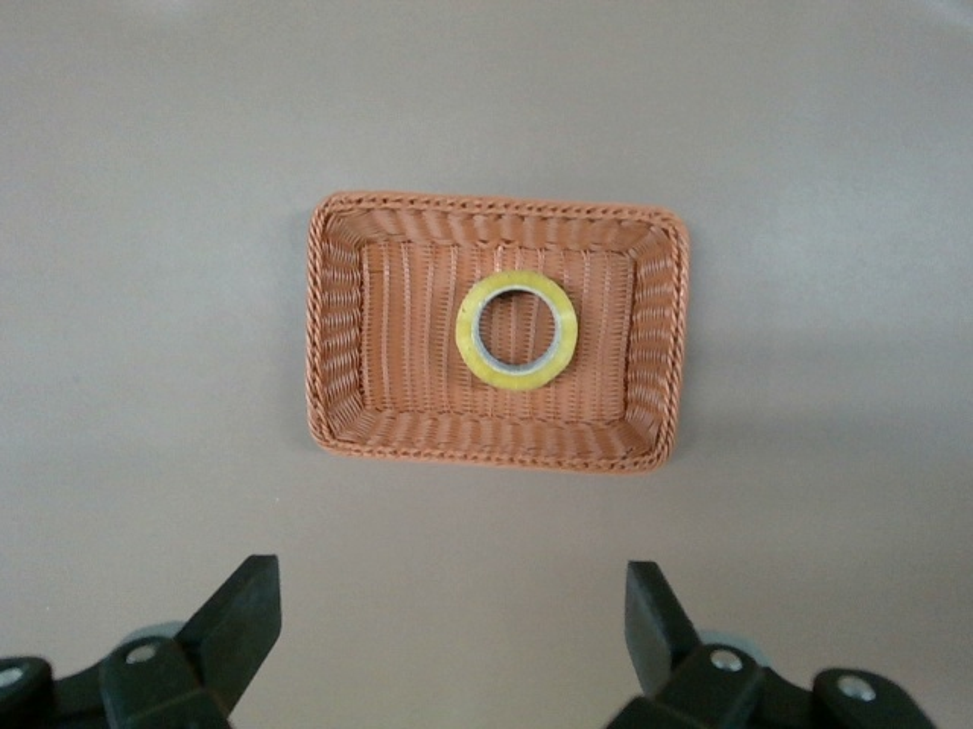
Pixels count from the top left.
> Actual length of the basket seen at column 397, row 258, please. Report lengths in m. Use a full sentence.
The estimated length of the basket seen at column 397, row 258 is 0.345 metres.
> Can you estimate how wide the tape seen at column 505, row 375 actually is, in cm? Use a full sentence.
The real width of the tape seen at column 505, row 375 is roughly 11.5 centimetres.
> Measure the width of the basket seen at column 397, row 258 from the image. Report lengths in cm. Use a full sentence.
The real width of the basket seen at column 397, row 258 is roughly 24.2 centimetres.
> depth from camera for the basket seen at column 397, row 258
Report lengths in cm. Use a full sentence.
In this image, the depth of the basket seen at column 397, row 258 is roughly 59.1 centimetres.
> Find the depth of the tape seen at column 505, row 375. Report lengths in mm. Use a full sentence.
The tape seen at column 505, row 375 appears at a camera distance of 566 millimetres.
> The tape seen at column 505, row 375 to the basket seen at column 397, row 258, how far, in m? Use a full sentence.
Taking depth into account, the tape seen at column 505, row 375 and the basket seen at column 397, row 258 are 0.161 metres apart.
